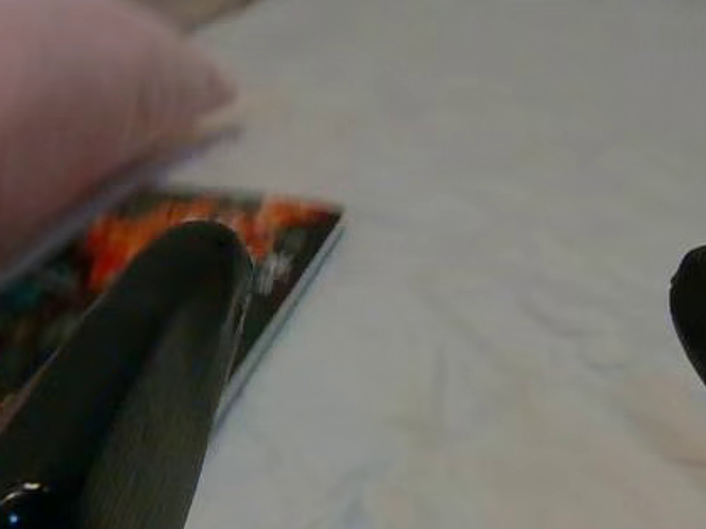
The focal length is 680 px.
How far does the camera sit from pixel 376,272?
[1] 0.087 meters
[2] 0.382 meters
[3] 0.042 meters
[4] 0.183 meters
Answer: 2
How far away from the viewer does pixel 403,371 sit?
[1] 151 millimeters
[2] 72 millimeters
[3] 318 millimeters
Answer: 3
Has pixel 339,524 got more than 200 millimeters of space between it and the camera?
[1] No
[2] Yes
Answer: 2
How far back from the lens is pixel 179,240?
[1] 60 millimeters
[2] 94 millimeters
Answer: 2
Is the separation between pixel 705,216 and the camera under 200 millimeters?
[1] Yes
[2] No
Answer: 2
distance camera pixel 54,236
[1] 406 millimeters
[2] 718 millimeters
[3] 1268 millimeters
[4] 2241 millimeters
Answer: 1
